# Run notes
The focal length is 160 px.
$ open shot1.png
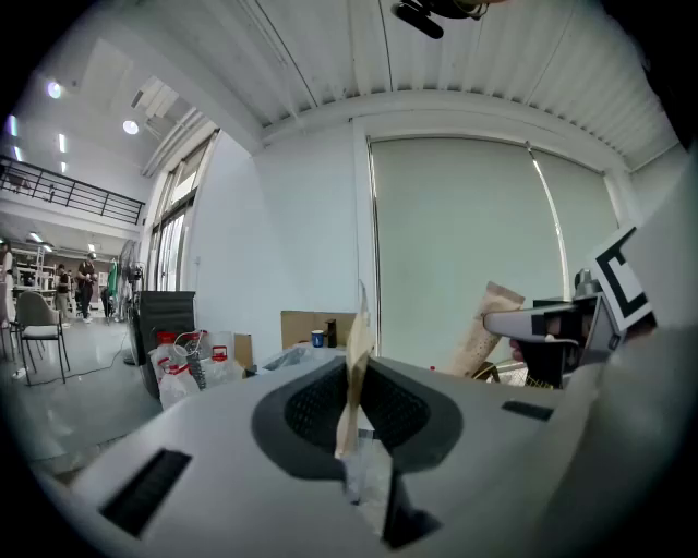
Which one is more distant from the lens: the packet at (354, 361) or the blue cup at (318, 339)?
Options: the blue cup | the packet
the blue cup
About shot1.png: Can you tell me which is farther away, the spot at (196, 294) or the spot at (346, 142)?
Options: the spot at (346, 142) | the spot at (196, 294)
the spot at (196, 294)
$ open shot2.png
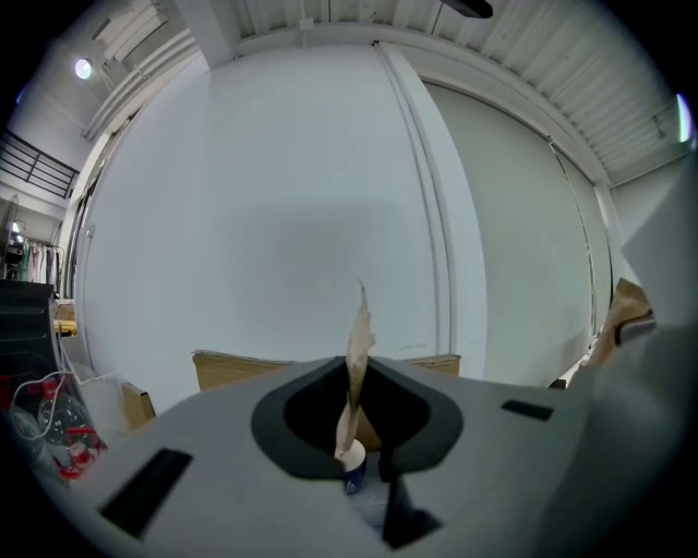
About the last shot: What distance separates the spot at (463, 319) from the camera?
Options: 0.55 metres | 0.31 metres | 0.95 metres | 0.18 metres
0.31 metres
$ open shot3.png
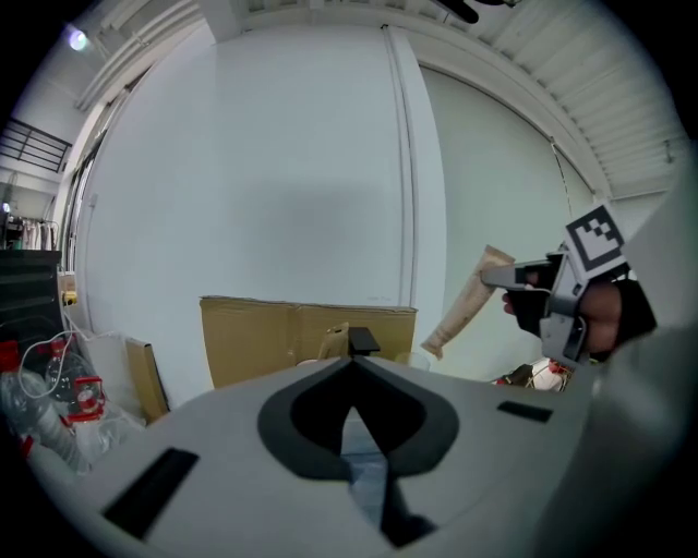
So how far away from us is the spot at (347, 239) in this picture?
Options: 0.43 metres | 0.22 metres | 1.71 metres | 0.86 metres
0.43 metres
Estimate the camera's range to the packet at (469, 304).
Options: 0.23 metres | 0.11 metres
0.23 metres
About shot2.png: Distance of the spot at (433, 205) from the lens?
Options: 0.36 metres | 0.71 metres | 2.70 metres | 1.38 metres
0.36 metres
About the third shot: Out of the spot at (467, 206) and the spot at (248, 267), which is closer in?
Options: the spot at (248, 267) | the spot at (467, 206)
the spot at (248, 267)
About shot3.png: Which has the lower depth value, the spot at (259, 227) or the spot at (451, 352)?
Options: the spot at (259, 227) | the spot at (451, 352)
the spot at (259, 227)
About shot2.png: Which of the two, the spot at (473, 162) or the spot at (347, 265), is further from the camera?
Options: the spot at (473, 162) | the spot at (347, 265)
the spot at (473, 162)
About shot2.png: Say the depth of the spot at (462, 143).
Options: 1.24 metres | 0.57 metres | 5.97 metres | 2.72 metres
0.57 metres
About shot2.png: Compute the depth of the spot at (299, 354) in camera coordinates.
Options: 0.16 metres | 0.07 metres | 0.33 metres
0.33 metres
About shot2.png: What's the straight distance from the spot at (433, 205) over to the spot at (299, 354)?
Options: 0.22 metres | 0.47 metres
0.47 metres
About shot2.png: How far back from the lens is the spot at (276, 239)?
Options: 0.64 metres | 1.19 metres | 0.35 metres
0.35 metres
